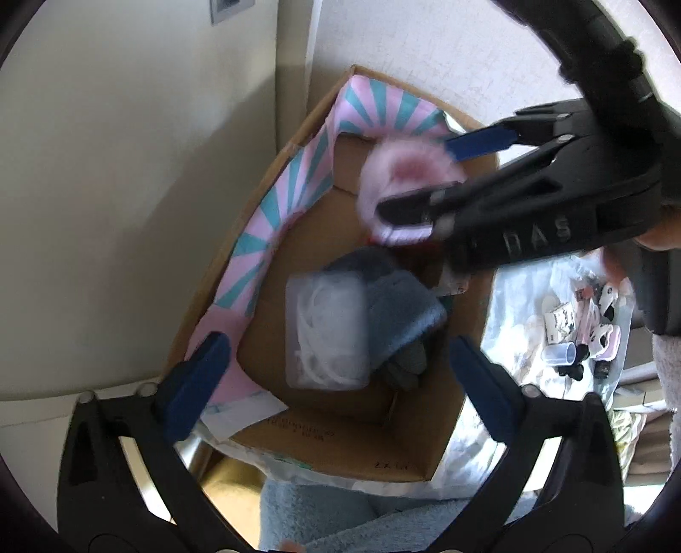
Point to a grey-blue folded cloth. (400,298)
distance from camera to the cardboard box at (298,430)? A rough figure will do. Don't use digits. One hundred sixty-eight millimetres.
